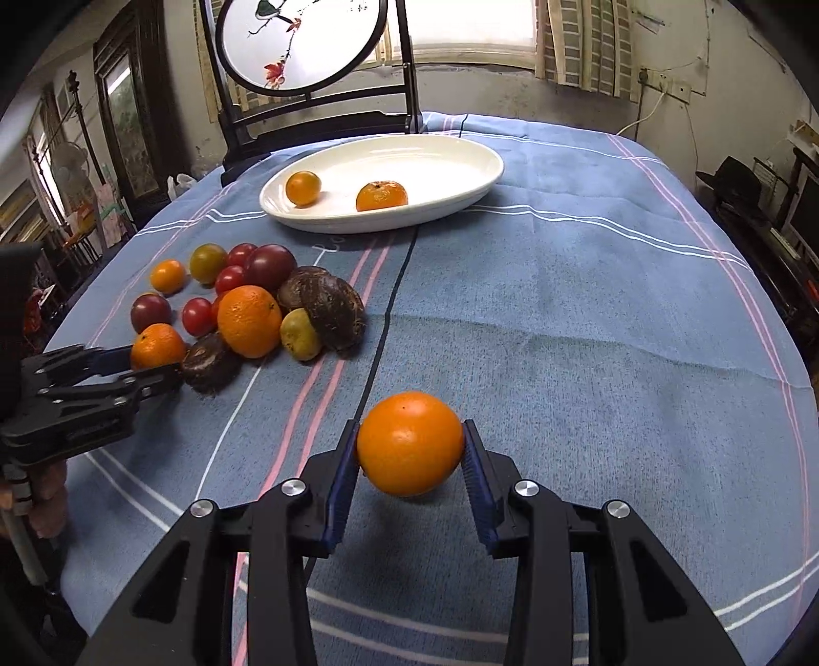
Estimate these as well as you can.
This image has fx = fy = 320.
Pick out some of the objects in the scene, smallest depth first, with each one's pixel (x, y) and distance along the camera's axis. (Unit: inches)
- brown shiitake mushroom: [333, 308], 6.2 in
- brown shiitake mushroom: [210, 365], 6.3 in
- red cherry tomato: [198, 318], 7.4 in
- brown shiitake mushroom: [288, 296], 7.5 in
- red cherry tomato: [231, 277], 8.2 in
- red cherry tomato: [238, 255], 8.9 in
- white oval plate: [442, 175], 12.4 in

